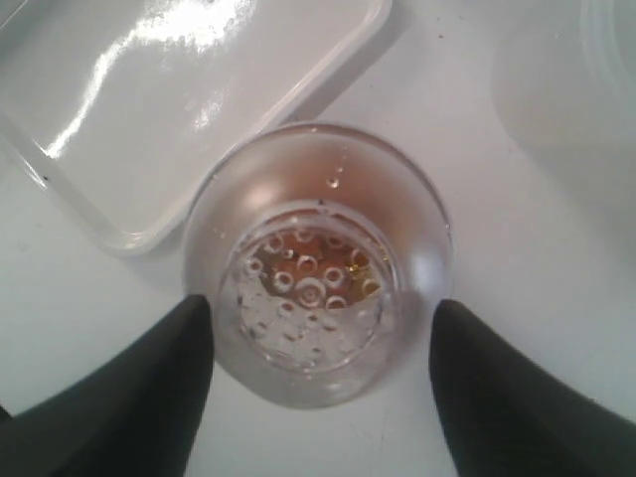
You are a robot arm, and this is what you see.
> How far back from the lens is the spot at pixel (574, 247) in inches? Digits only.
11.9
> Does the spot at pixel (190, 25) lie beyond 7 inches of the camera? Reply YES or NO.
YES.
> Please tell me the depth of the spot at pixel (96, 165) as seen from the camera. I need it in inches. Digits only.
12.2
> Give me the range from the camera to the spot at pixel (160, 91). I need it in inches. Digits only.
12.0
